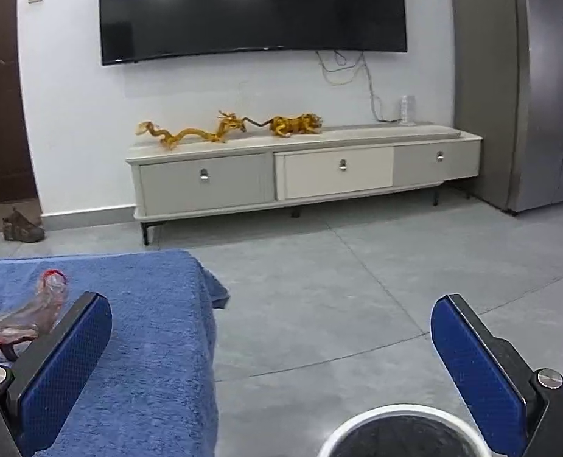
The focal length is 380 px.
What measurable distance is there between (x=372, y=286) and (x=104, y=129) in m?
1.43

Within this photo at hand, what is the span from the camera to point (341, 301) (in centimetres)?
124.1

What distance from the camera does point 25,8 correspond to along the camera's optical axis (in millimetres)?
1329

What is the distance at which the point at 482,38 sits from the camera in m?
1.66

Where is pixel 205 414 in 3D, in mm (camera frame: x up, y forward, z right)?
(-183, 330, -72)

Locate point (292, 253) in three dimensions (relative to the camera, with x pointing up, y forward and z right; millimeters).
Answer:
(-104, 1566, 46)

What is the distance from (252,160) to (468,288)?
1.03 m

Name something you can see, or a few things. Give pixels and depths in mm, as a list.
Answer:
- steel fridge (532,54): 1401 mm
- low TV cabinet (301,173): 1688 mm

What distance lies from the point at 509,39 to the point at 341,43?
89.9 centimetres

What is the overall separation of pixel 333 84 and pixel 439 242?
3.140ft

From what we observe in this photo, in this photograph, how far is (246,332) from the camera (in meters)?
1.10

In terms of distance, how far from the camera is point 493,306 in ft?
3.65

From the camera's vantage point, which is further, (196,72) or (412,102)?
(412,102)

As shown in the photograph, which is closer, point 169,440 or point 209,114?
point 169,440

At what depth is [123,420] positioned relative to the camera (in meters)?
0.29

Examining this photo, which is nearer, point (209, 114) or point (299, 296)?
point (299, 296)

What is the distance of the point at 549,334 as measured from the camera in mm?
927

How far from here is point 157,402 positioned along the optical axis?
12.28 inches
